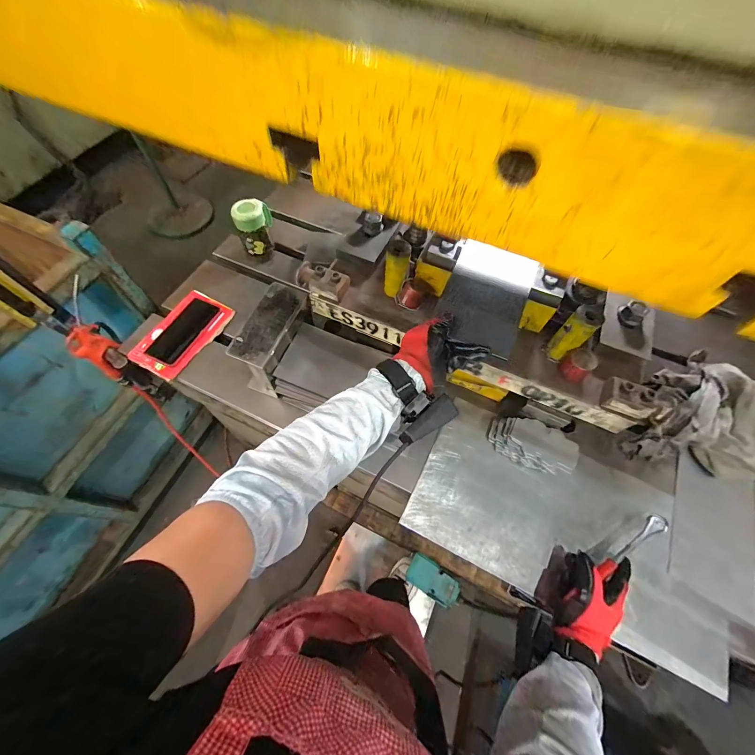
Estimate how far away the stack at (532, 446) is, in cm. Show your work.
Endpoints: (486, 432), (578, 457)
Physical span ≈ 16.9 cm
Apparent span = √((578 − 486)² + (457 − 432)²) = 95 px
Focal length ≈ 340 px
Distance = focal length × physical span / apparent span = 340 × 16.9 / 95 = 60.5 cm
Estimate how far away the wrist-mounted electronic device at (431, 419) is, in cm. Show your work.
Endpoints: (399, 439), (453, 401)
Physical span ≈ 7.5 cm
Apparent span = √((453 − 399)² + (439 − 401)²) = 66 px
Distance = focal length × physical span / apparent span = 340 × 7.5 / 66 = 38.6 cm
